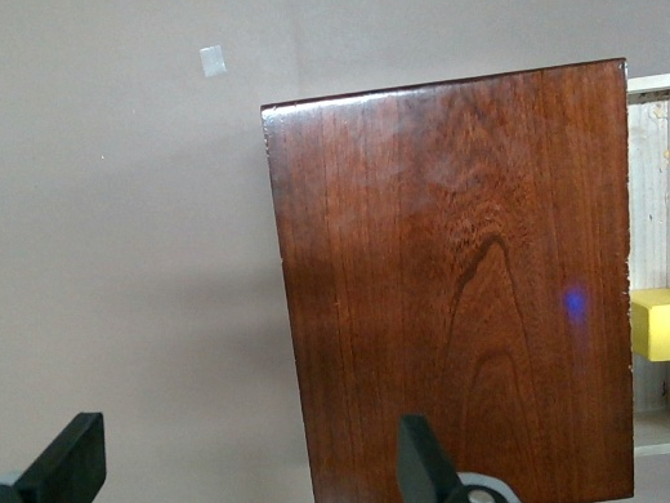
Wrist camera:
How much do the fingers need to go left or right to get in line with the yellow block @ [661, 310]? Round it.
Right 13 in
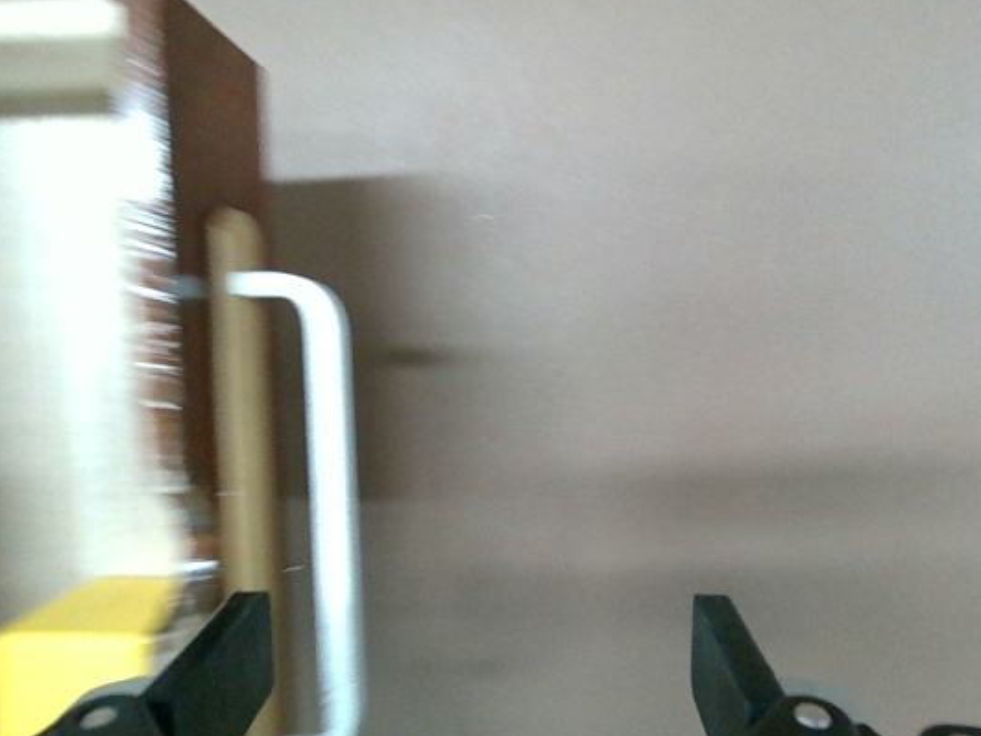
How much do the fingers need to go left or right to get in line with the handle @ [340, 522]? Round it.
Left 2 in
